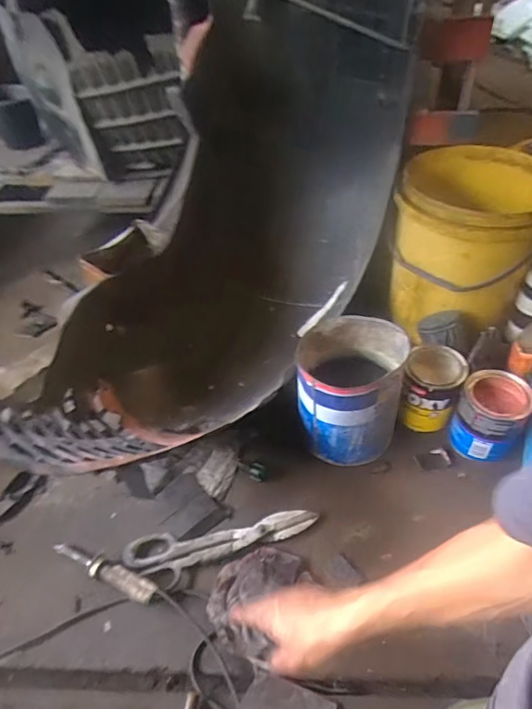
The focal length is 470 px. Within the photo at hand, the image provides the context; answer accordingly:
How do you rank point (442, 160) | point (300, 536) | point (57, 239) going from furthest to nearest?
point (57, 239) > point (442, 160) > point (300, 536)

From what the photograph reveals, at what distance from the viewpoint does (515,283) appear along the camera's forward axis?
853mm

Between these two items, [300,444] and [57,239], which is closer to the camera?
[300,444]

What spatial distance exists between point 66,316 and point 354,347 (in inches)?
18.25

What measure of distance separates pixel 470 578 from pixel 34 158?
1.189 metres

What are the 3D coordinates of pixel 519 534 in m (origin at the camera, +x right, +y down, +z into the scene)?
(0.170, 0.121, 0.304)

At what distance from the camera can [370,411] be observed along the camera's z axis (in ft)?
2.276

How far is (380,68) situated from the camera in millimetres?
826

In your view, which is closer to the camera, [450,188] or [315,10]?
[315,10]

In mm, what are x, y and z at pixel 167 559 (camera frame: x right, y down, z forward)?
(-142, 302, 669)

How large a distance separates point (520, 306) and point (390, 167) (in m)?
0.367

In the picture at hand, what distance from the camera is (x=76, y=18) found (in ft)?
6.846

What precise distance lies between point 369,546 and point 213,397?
1.279 ft

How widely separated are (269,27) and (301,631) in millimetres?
852

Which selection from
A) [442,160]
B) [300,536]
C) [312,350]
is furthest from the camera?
[442,160]

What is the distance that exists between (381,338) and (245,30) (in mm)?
532

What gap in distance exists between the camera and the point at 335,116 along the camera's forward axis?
3.038 ft

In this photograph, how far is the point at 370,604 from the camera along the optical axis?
0.417 meters

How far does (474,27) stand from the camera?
84.4cm

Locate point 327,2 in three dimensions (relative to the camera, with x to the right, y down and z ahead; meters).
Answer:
(0.091, -0.503, 0.726)

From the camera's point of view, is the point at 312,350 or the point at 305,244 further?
the point at 305,244

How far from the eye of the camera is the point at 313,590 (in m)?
0.499

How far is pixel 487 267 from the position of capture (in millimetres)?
834
